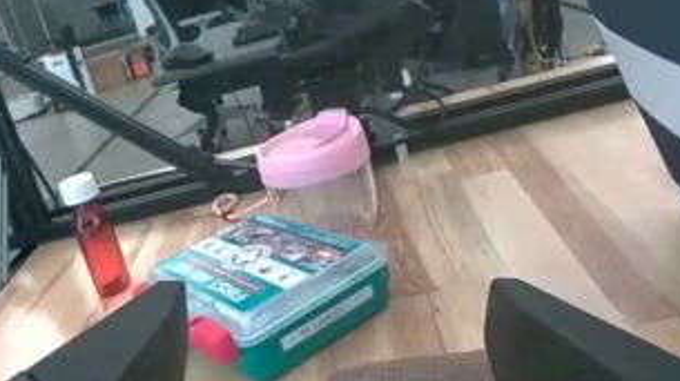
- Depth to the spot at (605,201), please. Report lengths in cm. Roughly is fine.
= 56
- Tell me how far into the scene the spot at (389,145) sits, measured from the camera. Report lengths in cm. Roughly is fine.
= 75
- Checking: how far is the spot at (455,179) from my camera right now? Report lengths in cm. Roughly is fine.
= 67
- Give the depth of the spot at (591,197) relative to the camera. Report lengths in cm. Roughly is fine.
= 57
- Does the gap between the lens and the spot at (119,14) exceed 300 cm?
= Yes
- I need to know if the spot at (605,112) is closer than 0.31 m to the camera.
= No
